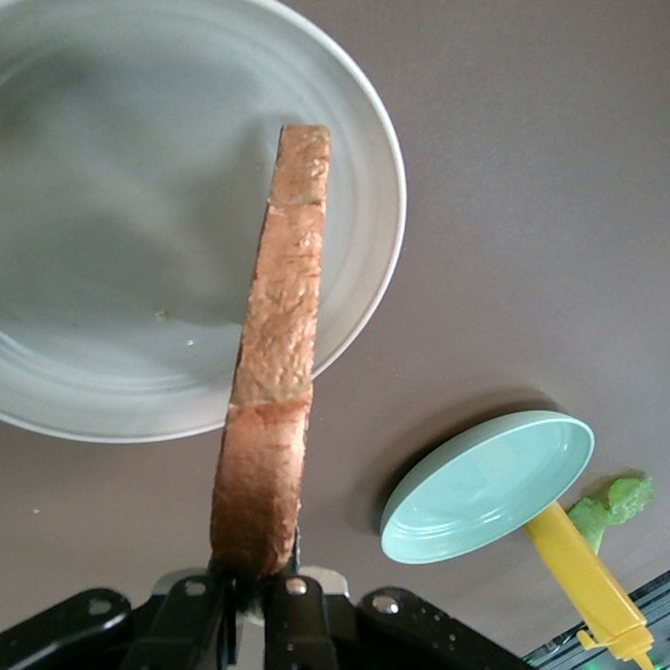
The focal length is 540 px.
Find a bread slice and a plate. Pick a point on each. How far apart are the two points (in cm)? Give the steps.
Bread slice: at (267, 419), depth: about 11.9 cm
Plate: at (497, 475), depth: about 48.4 cm
Offset in the image plane: about 21.6 cm
Depth offset = 48.4 - 11.9 = 36.5 cm
Straight-line distance = sqrt(offset in the image plane^2 + depth offset^2) = sqrt(21.6^2 + 36.5^2) = 42.4 cm
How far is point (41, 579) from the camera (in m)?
0.366
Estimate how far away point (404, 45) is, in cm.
20.6
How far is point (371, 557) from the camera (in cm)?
53.0
